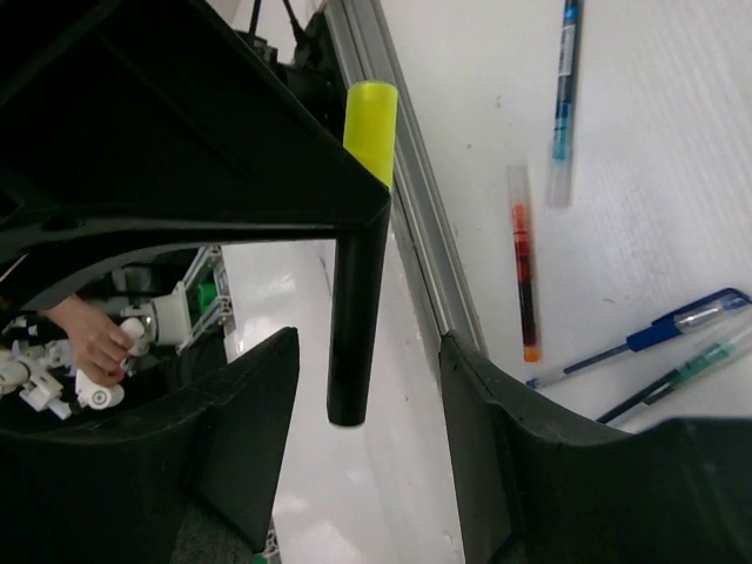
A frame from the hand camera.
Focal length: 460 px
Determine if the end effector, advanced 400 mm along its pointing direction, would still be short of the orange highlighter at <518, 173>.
Nope.

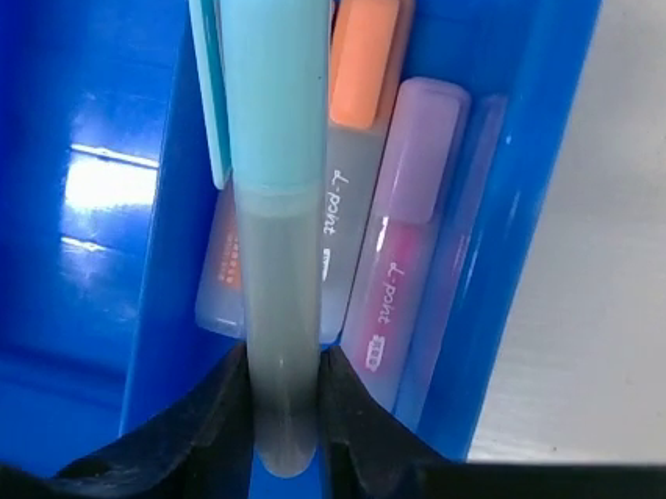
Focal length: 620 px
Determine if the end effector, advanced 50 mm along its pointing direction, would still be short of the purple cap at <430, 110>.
Yep.

